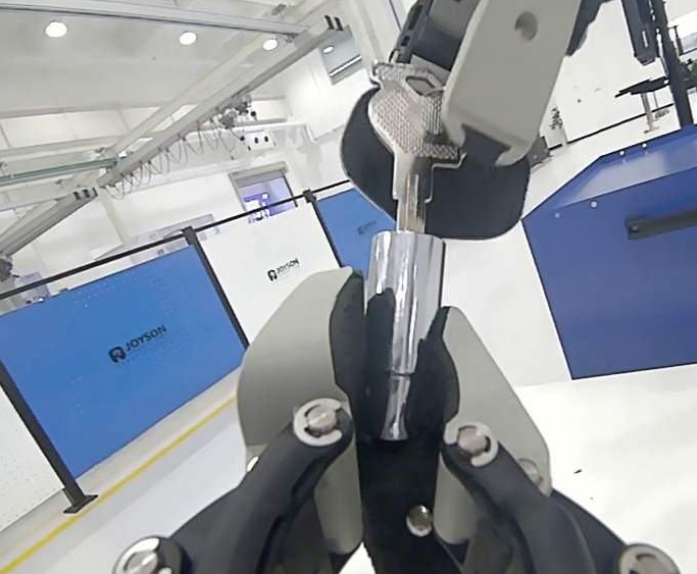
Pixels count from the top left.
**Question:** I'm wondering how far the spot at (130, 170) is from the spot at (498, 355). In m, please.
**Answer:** 5.58 metres

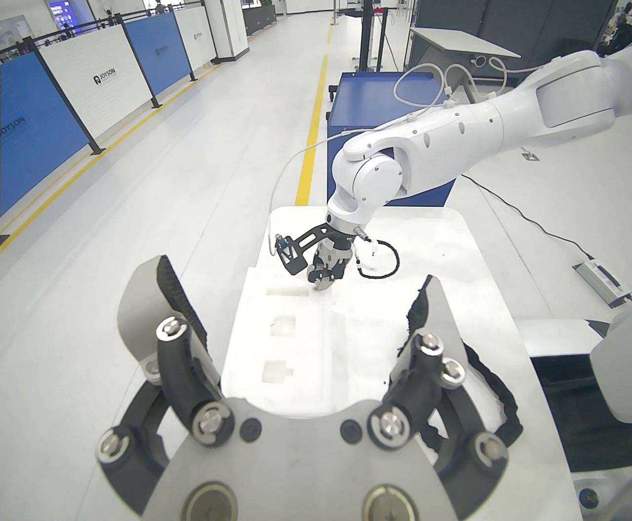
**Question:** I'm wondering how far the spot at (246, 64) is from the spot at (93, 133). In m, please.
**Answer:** 3.54 metres

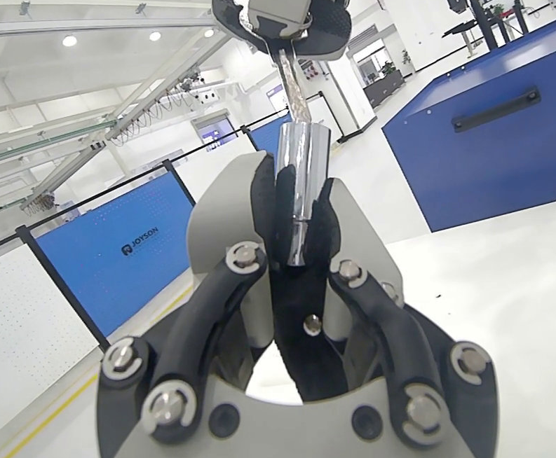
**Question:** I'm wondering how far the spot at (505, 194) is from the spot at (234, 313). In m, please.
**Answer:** 0.67 metres

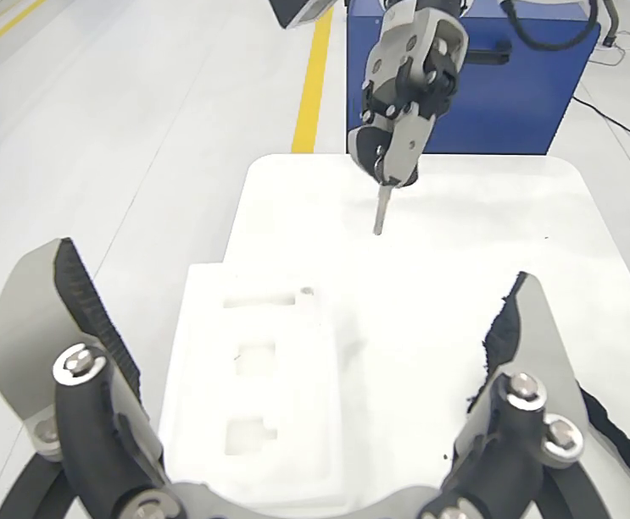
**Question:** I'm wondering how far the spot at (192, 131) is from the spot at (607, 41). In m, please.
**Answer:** 2.34 metres

